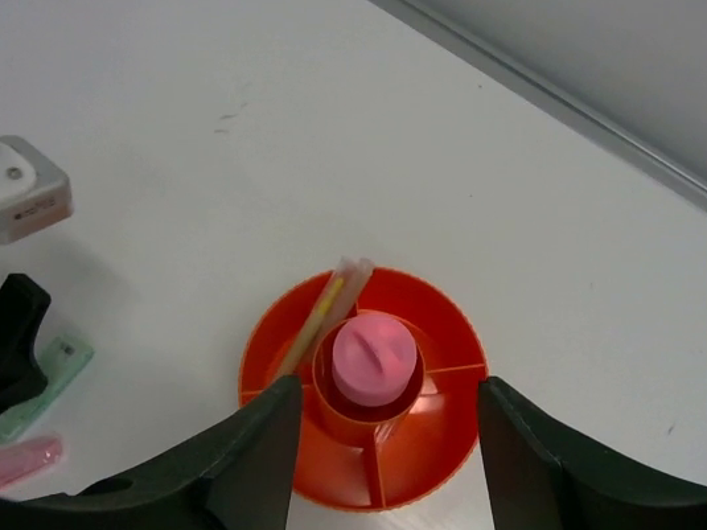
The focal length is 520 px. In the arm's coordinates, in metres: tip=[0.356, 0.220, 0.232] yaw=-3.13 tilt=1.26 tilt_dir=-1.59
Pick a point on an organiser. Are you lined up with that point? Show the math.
Organiser: at (394, 484)
Going straight down, the gripper lands at: (361, 463)
Offset right in the image ≈ 0.019 m
Offset up in the image ≈ -0.013 m
Image right, in the arm's axes = (cos(yaw), sin(yaw)) = (cos(-3.13), sin(-3.13)) = (-1.000, -0.012)
Image up, in the arm's axes = (-sin(yaw), cos(yaw)) = (0.012, -1.000)
Move = offset right × image right + offset up × image up = 0.019 × (-1.000, -0.012) + (-0.013) × (0.012, -1.000) = (-0.019, 0.013) m
New position = tip + move = (0.356, 0.220) + (-0.019, 0.013) = (0.337, 0.233) m
Distance to move = √((-0.019)² + 0.013²) = 0.023 m
Lined up (within 0.02 m)? 0.023 ≥ 0.02, so no
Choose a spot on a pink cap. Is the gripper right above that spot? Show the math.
Pink cap: at (377, 362)
Going straight down, the gripper lands at: (361, 463)
Offset right in the image ≈ 0.003 m
Offset up in the image ≈ 0.036 m
Image right, in the arm's axes = (cos(yaw), sin(yaw)) = (cos(-3.13), sin(-3.13)) = (-1.000, -0.012)
Image up, in the arm's axes = (-sin(yaw), cos(yaw)) = (0.012, -1.000)
Move = offset right × image right + offset up × image up = 0.003 × (-1.000, -0.012) + 0.036 × (0.012, -1.000) = (-0.003, -0.036) m
New position = tip + move = (0.356, 0.220) + (-0.003, -0.036) = (0.353, 0.184) m
Distance to move = √((-0.003)² + (-0.036)²) = 0.036 m
Lined up (within 0.02 m)? 0.036 ≥ 0.02, so no
